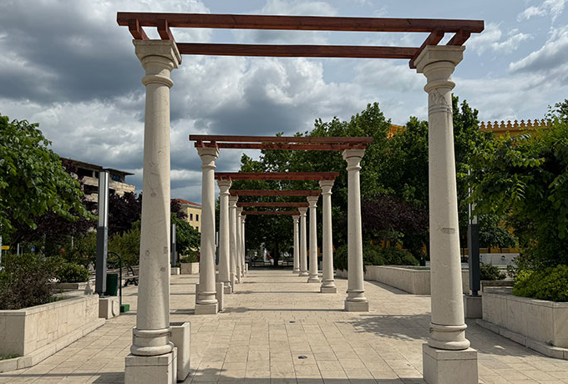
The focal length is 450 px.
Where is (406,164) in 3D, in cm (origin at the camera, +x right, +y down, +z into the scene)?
(1072, -245, 3973)

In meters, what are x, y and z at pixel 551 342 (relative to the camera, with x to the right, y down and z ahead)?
(4.90, 2.76, 8.29)

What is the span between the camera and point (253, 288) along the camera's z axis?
22281 millimetres

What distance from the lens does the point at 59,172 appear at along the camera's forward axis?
31.1ft

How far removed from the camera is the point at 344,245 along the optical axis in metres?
30.4

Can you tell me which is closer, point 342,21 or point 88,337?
point 342,21

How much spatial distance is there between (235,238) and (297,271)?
13373 millimetres

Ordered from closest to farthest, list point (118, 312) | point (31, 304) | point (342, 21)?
1. point (342, 21)
2. point (31, 304)
3. point (118, 312)

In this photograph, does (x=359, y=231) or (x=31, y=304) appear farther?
(x=359, y=231)

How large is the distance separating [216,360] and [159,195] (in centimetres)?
333

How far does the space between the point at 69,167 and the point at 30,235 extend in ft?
17.1

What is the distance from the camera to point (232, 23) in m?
6.66

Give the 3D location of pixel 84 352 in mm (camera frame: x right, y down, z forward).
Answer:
(-3778, 3050, 8517)

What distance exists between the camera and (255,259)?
67.3 m

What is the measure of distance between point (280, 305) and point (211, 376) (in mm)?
8526

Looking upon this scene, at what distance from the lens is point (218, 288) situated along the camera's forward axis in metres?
14.2

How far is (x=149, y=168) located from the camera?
6.38 meters

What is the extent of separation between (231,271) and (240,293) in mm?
1261

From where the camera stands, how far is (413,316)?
12.7 m

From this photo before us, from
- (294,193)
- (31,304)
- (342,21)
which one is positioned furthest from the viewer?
(294,193)

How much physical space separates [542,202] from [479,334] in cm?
330

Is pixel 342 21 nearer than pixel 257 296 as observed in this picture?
Yes

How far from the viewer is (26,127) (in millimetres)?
9640
